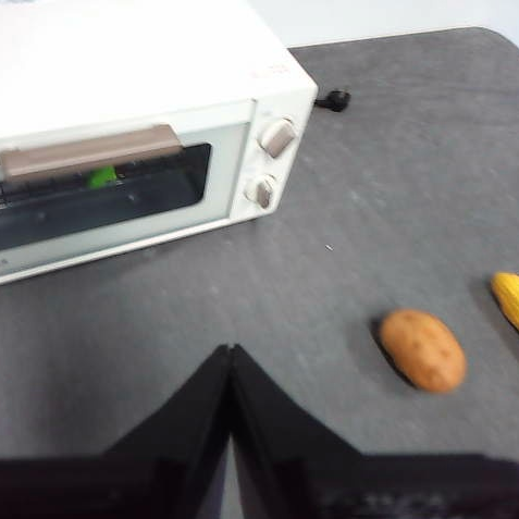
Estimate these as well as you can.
the brown potato width (real):
0.063m.
camera range to the brown potato:
0.486m.
